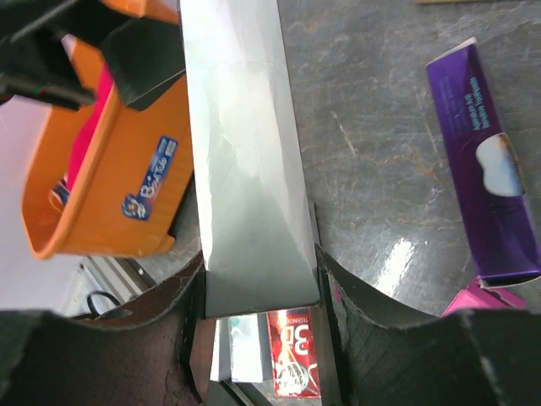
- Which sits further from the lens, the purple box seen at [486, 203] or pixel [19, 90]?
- the purple box seen at [486, 203]
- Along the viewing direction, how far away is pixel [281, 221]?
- 112 mm
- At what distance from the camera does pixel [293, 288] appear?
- 107 mm
